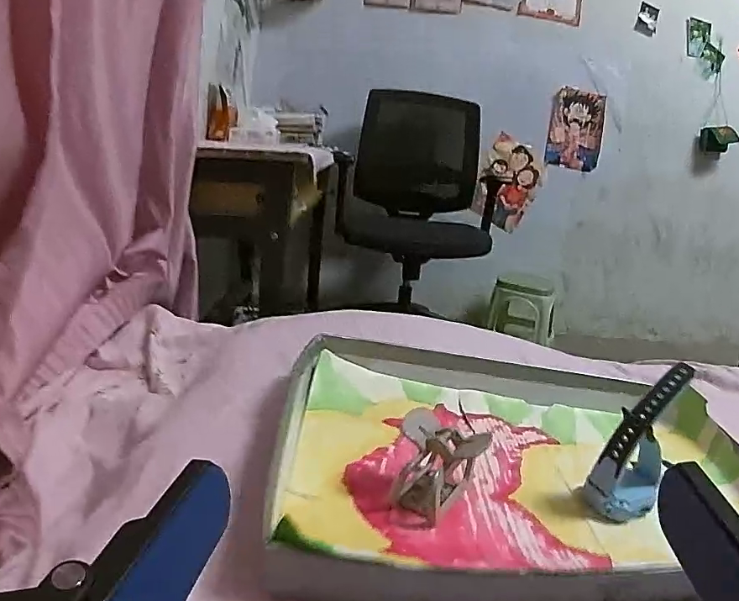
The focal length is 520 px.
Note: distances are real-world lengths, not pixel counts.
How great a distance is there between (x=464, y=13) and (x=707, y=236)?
5.218 ft

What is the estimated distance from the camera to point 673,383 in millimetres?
274

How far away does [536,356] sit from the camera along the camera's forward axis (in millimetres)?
576

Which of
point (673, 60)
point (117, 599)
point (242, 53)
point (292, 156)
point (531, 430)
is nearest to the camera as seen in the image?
point (117, 599)

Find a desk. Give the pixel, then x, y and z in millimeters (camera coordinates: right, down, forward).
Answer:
(252, 187), at (-234, -220, 987)

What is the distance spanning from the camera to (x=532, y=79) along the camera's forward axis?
199.4 centimetres

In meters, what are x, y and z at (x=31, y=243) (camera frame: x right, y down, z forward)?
(-0.330, -0.056, 0.421)

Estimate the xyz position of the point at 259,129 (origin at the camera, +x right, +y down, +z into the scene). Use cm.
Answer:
(-35.7, -53.4, 155.1)

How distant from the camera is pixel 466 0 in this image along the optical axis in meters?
1.900

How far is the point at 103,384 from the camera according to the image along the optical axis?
60.8 centimetres

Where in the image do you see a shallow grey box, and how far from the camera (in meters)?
(453, 582), 0.194 meters

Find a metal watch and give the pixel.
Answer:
[432,473]

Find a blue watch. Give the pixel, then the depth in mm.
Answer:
(626,482), 296 mm

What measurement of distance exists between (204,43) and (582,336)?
2027 millimetres

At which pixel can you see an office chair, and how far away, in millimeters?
(420, 204), 1964 millimeters

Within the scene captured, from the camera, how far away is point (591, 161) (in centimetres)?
208.8

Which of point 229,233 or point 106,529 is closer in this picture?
point 106,529

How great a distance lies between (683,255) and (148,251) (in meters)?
2.340

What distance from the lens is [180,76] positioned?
2.687 feet

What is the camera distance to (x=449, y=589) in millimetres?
196

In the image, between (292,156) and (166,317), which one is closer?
(166,317)

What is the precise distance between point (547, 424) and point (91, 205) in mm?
686
